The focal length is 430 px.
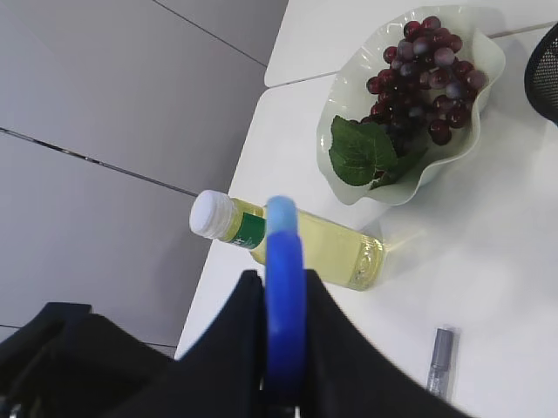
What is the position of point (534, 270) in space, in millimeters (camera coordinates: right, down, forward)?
(196, 61, 335)

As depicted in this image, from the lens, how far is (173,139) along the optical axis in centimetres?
108.8

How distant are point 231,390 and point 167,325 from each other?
3.796ft

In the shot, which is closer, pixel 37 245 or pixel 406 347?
pixel 406 347

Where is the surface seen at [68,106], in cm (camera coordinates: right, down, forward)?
(-46.5, -18.8, 94.4)

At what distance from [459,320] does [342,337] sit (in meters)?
0.330

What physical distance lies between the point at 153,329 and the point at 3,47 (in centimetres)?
73.3

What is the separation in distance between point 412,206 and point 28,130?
0.827m

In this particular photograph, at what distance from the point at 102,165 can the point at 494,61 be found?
0.866 metres

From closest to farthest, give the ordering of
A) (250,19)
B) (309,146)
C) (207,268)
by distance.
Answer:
(309,146)
(207,268)
(250,19)

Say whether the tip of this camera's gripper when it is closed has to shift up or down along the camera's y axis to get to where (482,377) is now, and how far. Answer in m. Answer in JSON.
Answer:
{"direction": "down", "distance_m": 0.121}

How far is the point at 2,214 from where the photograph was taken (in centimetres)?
90.3

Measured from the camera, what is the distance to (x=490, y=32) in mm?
440

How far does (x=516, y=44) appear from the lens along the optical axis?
1.347ft

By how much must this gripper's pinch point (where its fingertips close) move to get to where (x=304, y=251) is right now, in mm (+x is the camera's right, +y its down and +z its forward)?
(24, 30, 281)

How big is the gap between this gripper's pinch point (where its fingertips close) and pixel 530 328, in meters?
0.287

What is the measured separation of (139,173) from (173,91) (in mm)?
224

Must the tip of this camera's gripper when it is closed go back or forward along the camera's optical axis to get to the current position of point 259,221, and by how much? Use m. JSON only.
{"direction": "forward", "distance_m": 0.261}

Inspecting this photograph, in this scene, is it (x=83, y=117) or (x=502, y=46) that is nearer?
(x=502, y=46)

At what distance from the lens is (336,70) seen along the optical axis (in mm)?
635

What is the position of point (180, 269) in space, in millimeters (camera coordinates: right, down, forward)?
(-267, 205, 1136)

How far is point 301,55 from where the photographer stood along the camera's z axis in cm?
73.4

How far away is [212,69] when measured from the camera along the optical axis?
1134 millimetres

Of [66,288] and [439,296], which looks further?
[66,288]

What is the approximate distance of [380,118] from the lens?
45.2 centimetres

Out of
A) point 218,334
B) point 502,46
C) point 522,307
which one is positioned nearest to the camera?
point 218,334

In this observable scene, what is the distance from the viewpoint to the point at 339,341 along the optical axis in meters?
0.081
